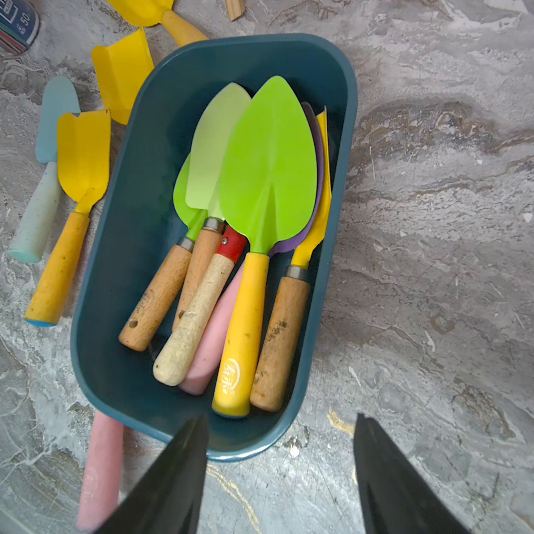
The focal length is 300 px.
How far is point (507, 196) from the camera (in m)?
0.203
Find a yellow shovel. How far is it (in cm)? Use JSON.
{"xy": [85, 130], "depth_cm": 30.4}
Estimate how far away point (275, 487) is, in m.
0.213
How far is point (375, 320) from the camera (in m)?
0.214
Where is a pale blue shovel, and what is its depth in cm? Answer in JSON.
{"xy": [26, 249], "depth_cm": 27.8}
